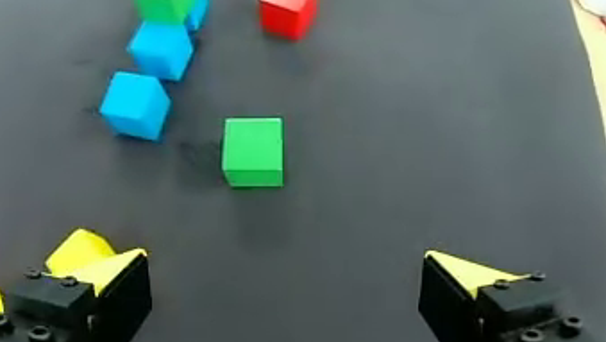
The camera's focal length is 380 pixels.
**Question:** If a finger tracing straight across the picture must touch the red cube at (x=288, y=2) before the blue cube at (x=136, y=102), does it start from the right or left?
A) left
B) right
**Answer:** B) right

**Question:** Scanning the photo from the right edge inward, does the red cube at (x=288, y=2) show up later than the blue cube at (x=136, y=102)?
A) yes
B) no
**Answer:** B) no

